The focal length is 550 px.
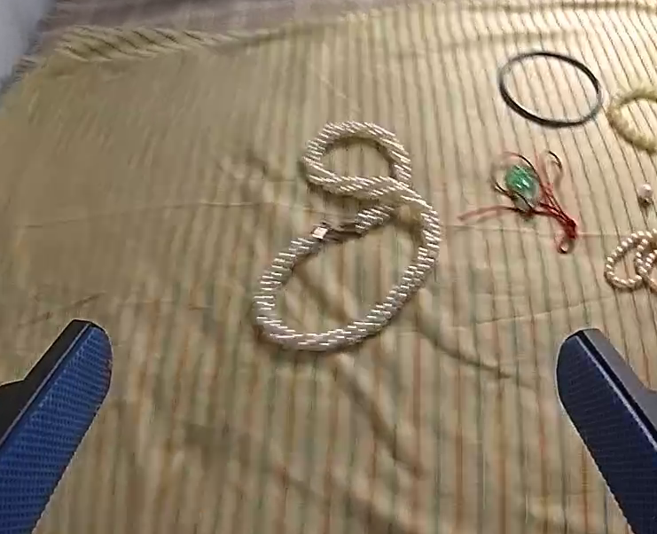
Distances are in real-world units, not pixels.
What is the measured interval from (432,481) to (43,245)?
24.1 centimetres

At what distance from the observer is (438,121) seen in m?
0.313

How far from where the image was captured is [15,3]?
1.251ft

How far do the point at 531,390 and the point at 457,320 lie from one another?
0.049m

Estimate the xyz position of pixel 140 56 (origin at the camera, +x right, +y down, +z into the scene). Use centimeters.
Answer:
(-14.0, -15.1, 36.5)

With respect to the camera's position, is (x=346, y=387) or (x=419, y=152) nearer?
(x=346, y=387)

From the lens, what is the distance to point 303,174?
300 mm

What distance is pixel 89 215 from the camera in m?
0.295

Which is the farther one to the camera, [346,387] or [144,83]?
[144,83]

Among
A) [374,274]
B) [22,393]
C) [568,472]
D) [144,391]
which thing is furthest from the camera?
[374,274]

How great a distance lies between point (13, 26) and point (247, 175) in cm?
28.5

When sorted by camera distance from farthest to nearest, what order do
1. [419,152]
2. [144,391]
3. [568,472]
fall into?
[419,152] → [144,391] → [568,472]

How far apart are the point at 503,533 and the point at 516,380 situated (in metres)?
0.070

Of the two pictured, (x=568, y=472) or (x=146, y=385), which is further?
(x=146, y=385)

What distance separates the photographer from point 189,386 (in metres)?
0.247

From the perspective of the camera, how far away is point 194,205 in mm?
294

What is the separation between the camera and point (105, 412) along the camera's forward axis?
0.241 m

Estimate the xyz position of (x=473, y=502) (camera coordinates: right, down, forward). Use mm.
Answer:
(60, 102, 212)

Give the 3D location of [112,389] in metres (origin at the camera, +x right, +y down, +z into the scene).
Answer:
(-0.103, 0.062, 0.246)

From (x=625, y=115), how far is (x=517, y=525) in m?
0.252

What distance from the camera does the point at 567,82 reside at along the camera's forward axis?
1.057 feet

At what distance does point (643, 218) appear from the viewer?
26.6 cm

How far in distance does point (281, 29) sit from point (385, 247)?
7.34 inches
